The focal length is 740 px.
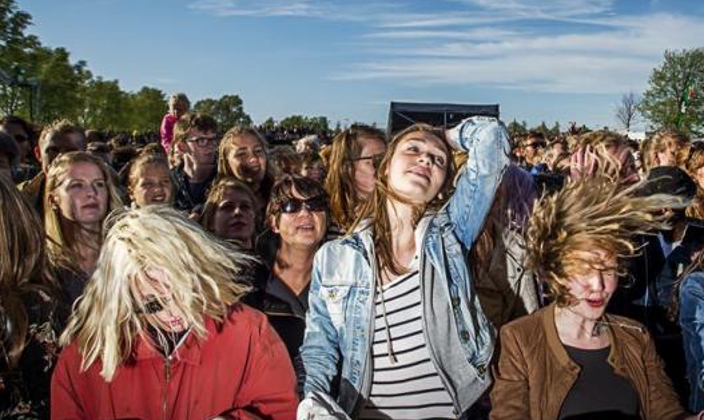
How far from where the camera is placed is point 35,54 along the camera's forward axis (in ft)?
157

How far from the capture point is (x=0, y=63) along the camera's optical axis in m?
44.4

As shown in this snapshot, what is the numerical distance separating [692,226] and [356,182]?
1.91 meters

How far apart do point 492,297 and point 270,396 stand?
4.13 feet

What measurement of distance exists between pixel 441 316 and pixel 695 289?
2.99 ft

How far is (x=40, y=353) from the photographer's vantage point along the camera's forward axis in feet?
8.18

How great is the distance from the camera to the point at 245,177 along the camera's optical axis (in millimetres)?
5326

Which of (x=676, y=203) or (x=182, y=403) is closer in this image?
(x=182, y=403)

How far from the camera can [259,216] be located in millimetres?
4561

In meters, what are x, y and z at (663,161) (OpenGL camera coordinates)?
(2.69, 0.42, -6.20)

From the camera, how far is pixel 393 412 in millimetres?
2589

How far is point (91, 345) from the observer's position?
91.6 inches

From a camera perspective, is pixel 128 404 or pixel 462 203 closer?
pixel 128 404

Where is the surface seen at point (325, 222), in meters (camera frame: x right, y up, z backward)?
(-0.13, -0.06, -3.54)

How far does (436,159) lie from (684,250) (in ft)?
6.00

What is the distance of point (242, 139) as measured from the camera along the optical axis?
5.48 meters

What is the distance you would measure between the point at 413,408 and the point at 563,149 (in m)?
7.69

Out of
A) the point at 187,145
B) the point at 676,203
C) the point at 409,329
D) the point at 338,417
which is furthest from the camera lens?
the point at 187,145

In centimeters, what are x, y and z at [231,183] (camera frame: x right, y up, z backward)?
(-69, 15, -427)

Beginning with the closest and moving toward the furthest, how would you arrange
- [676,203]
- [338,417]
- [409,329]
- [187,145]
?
[338,417]
[409,329]
[676,203]
[187,145]

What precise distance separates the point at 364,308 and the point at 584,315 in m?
0.76

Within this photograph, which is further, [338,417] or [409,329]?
[409,329]

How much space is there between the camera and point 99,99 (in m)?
67.7
